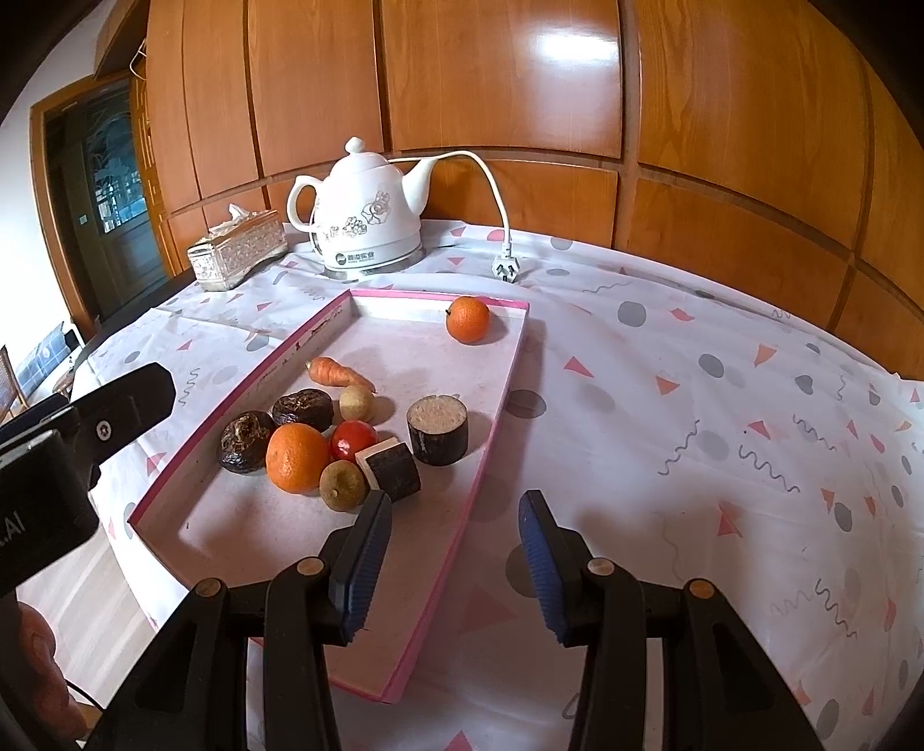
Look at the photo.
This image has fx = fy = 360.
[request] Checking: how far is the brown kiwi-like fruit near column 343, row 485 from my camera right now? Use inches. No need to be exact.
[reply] 7 inches.
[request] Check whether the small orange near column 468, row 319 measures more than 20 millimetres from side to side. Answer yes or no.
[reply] Yes.
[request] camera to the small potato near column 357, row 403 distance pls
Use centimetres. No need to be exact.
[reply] 22 centimetres.
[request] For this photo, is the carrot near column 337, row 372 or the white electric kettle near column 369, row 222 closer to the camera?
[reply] The carrot.
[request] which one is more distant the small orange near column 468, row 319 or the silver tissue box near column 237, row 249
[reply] The silver tissue box.
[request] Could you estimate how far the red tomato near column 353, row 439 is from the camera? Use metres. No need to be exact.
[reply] 0.19 metres.
